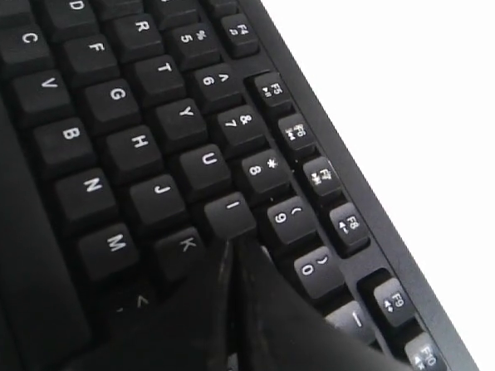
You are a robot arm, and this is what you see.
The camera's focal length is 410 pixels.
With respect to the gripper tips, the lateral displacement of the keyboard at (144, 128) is twenty-nine millimetres to the left.
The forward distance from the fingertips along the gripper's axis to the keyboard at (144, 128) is thirty-four millimetres.
